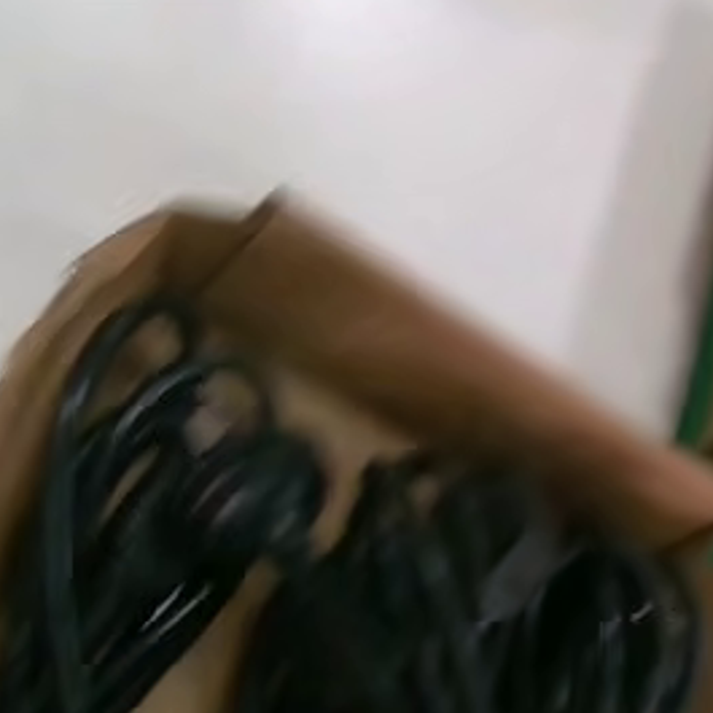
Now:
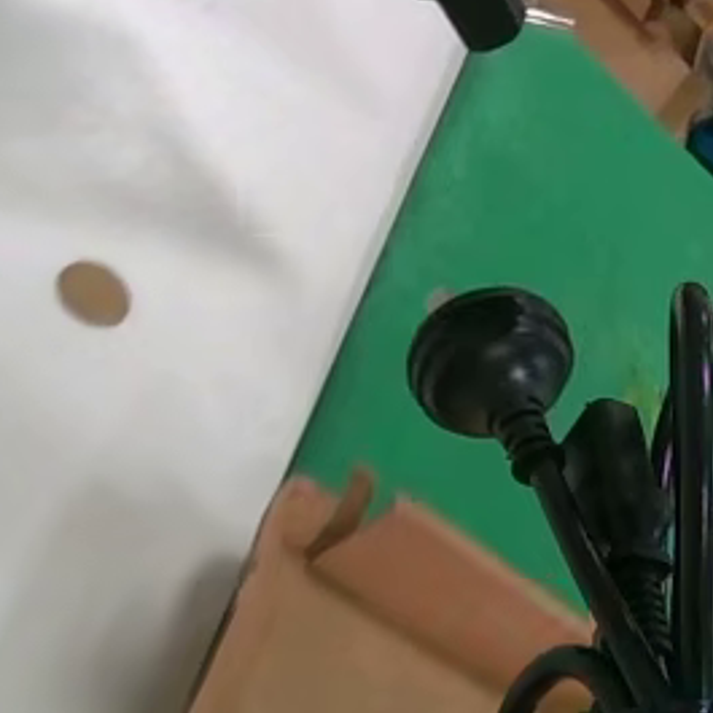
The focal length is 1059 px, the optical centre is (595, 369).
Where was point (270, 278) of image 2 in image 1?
out of view
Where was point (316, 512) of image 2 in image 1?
out of view
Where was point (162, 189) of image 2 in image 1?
out of view
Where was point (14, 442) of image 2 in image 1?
out of view
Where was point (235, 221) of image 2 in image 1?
out of view
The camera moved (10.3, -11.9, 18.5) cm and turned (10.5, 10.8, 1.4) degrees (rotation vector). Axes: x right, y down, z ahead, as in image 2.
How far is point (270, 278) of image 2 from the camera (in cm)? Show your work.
Match in image 1: out of view, so can't triangulate
Depth by eye: about 43.6 cm
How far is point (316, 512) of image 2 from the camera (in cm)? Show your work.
Match in image 1: out of view, so can't triangulate
Depth by eye: about 34.5 cm
